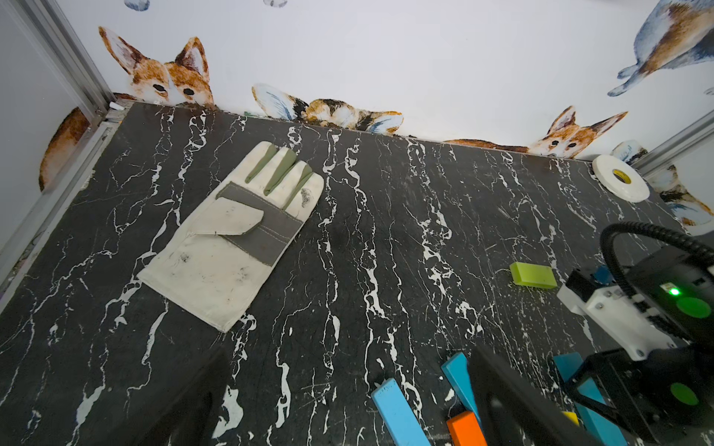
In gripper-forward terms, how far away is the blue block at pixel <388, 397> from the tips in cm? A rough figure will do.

Approx. 9cm.

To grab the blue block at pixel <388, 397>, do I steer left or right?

Right.

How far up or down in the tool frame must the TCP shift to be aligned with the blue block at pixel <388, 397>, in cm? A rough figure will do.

19cm down.

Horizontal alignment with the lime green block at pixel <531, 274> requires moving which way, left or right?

Right.

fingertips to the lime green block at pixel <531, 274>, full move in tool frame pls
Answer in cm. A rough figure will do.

27cm right, 15cm down, 24cm forward.

